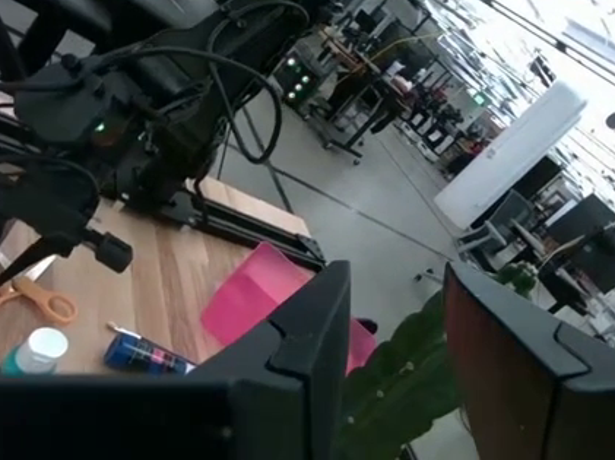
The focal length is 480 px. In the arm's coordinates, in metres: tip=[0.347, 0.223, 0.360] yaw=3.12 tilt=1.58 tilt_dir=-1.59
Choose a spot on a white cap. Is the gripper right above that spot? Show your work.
White cap: pixel (43, 349)
Going straight down, the gripper lands: below the picture
Offset right in the picture ≈ -0.073 m
Offset up in the picture ≈ 0.185 m
Picture right, in the arm's axes = (cos(yaw), sin(yaw)) = (cos(3.12), sin(3.12)) = (-1.000, 0.022)
Picture up, in the arm's axes = (-sin(yaw), cos(yaw)) = (-0.022, -1.000)
Move = offset right * picture right + offset up * picture up = -0.073 * (-1.000, 0.022) + 0.185 * (-0.022, -1.000) = (0.069, -0.187) m
New position = tip + move = (0.347, 0.223) + (0.069, -0.187) = (0.416, 0.036) m
Length of the move = sqrt(0.069^2 + (-0.187)^2) = 0.199 m
Lined up (within 0.02 m)? 0.199 >= 0.02, so no
